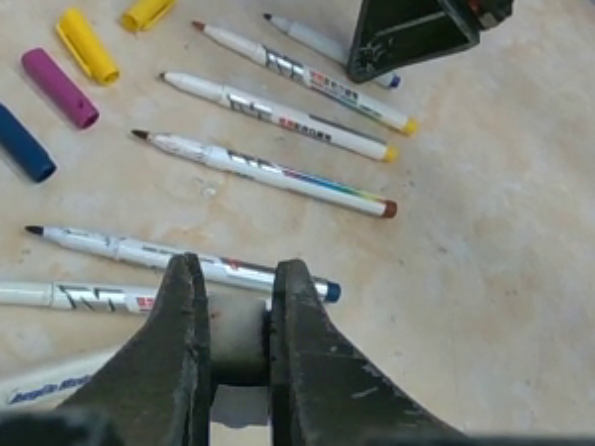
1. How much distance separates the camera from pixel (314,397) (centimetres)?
8.4 cm
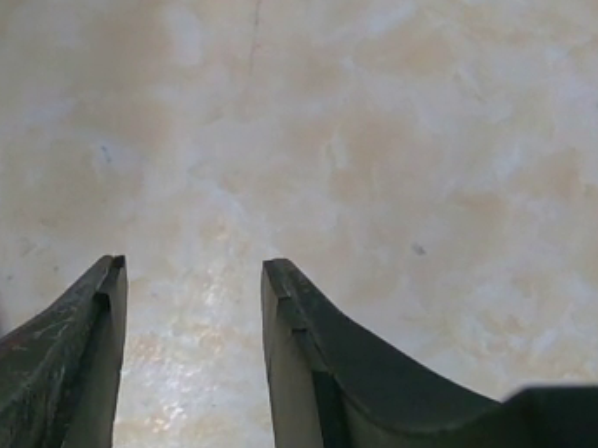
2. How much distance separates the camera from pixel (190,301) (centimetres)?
27.9 cm
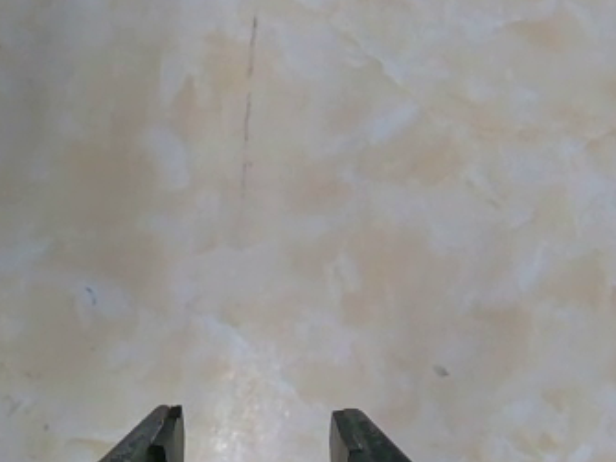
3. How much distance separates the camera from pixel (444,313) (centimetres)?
29.0 cm
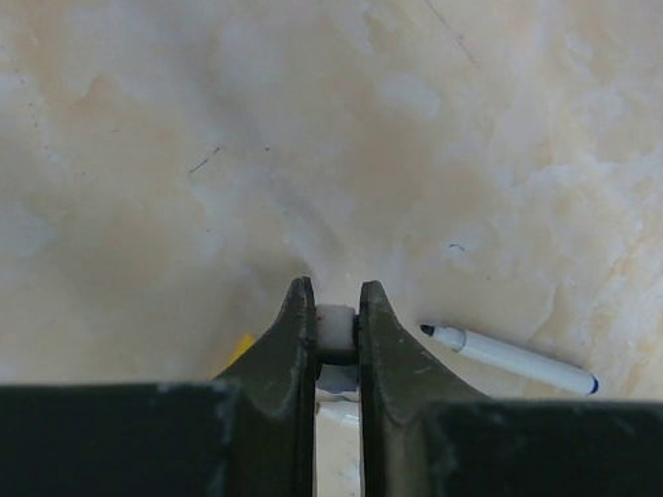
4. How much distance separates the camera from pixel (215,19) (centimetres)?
15.2 cm
